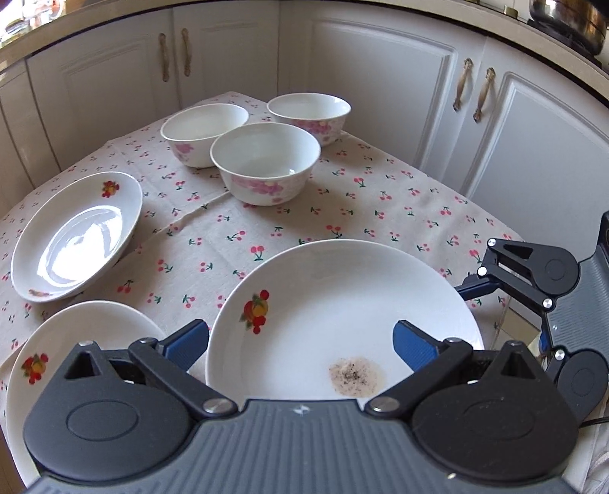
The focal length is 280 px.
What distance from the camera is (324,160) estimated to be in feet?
1.117

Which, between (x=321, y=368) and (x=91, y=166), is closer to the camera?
(x=321, y=368)

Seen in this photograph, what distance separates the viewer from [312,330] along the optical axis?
19.6 cm

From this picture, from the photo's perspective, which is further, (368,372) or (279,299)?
(279,299)

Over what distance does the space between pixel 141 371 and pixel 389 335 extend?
0.536 ft

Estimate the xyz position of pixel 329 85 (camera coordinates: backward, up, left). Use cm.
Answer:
(-74.8, 51.6, -8.3)

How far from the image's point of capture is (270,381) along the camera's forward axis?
0.558 feet

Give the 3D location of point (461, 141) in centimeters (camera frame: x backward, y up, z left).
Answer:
(-57.4, 28.1, -39.2)

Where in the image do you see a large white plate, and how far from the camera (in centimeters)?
[342, 304], 20.8 centimeters

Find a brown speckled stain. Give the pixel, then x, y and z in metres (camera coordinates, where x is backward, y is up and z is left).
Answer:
(353, 374), at (-0.174, -0.078, -0.034)

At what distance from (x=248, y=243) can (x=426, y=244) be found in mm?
170

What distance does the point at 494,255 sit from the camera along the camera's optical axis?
18.9 cm

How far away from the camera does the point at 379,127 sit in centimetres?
73.0

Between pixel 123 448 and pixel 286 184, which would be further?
pixel 286 184

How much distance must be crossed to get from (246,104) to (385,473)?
0.544 metres

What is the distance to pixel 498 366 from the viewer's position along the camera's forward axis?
0.069 meters

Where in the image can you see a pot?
(567, 19)

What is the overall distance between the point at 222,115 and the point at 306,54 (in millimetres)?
590

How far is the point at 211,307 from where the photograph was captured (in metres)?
0.206

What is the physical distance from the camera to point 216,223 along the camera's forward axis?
265mm
